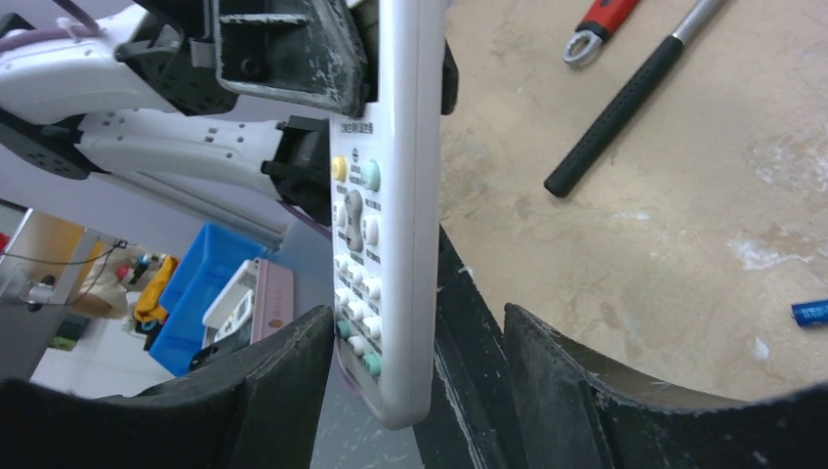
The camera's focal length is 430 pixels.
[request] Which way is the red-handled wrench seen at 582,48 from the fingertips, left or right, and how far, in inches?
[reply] 5.4 in right
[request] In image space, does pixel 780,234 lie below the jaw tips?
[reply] no
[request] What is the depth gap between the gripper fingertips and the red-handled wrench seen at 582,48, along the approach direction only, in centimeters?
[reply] 27.9 cm
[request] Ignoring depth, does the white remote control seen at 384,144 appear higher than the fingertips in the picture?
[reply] yes
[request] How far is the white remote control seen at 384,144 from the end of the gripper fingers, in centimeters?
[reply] 6.9 cm
